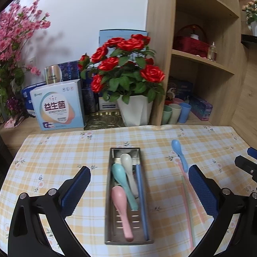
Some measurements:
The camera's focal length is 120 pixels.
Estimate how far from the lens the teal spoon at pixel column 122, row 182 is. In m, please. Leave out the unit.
0.309

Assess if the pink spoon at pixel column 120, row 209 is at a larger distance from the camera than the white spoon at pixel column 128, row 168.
No.

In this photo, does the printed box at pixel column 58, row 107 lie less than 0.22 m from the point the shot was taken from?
No.

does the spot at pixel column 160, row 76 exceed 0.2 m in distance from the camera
Yes.

